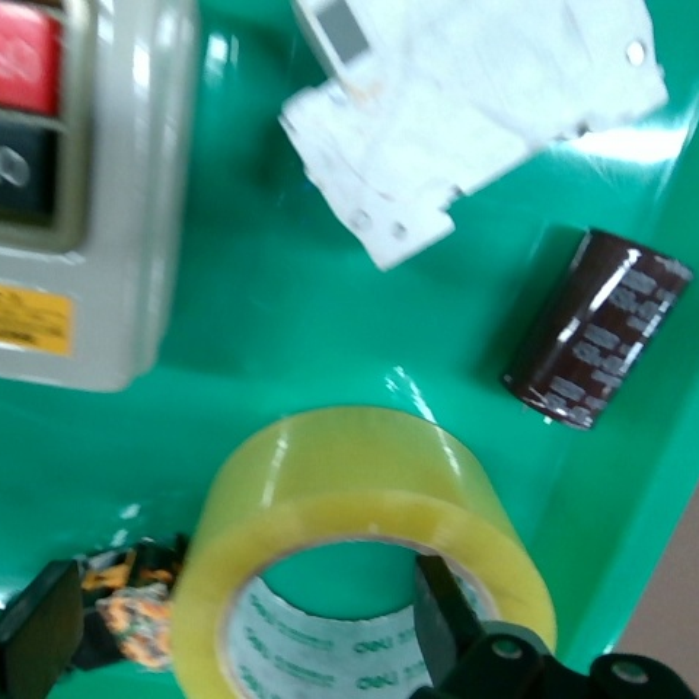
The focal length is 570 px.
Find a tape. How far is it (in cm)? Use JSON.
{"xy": [334, 476], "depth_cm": 15.3}
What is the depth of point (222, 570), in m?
0.15
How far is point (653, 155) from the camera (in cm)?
15.6
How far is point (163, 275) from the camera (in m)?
0.14
